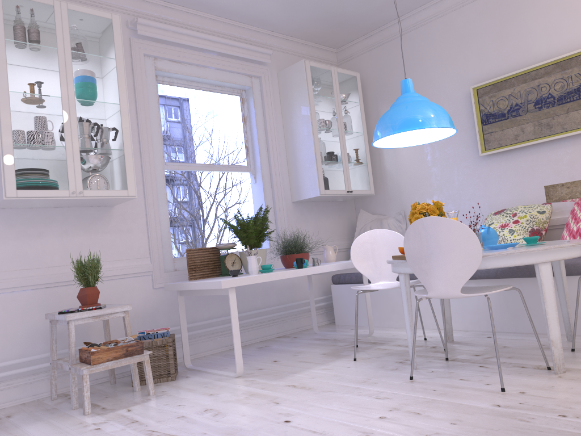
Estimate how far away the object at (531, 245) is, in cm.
285.6
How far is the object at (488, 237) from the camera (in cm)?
319.4
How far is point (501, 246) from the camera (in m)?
2.867
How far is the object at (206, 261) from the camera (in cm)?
386.4
